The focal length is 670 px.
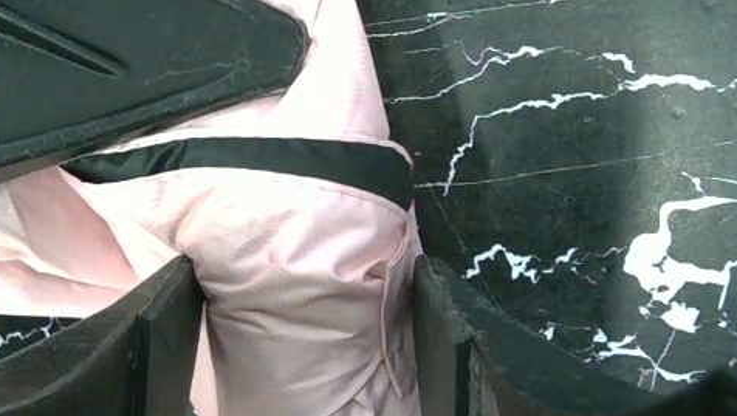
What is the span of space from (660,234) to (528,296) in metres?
0.033

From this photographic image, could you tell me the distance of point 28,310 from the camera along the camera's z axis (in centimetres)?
14.5

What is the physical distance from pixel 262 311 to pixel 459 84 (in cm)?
7.6

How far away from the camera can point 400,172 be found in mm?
134

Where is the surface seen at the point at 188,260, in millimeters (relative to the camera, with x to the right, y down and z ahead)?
(-36, 10, 131)

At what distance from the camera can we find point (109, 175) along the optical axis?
0.126 metres

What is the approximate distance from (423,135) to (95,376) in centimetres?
10.9

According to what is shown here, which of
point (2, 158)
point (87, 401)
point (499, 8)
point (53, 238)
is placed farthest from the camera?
point (499, 8)

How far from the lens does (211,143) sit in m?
0.125

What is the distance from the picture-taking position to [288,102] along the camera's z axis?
5.10 inches

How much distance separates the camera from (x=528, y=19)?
0.525ft

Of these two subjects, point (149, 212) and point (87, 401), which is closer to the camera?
point (87, 401)

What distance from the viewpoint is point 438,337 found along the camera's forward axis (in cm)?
9.5

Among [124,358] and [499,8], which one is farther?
[499,8]

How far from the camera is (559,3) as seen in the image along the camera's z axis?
15.7 cm

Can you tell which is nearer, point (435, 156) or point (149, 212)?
point (149, 212)

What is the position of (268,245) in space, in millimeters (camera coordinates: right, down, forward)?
(-19, 7, 124)

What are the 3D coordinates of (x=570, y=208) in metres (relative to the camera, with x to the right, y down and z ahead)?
(0.048, 0.000, 0.162)

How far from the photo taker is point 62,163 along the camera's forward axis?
126 mm

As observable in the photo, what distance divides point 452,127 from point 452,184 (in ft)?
0.047

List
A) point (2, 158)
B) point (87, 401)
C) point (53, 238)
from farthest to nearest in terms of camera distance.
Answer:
point (53, 238) > point (2, 158) > point (87, 401)

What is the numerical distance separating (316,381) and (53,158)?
0.064 m

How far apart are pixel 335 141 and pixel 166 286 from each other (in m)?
0.041
